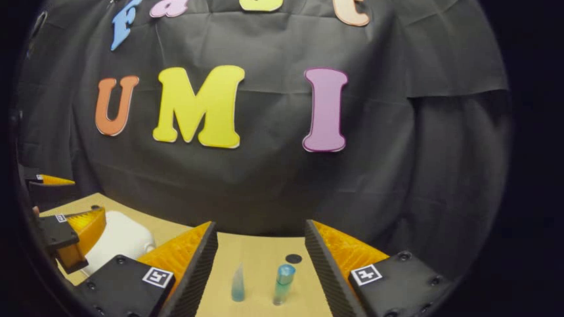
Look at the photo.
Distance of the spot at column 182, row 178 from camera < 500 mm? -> No.
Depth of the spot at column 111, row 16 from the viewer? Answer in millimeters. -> Roughly 658 mm.
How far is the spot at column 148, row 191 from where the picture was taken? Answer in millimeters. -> The camera is 763 mm from the spot at column 148, row 191.
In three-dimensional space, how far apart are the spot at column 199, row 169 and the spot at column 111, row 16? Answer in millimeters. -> Straight line: 1361 mm.
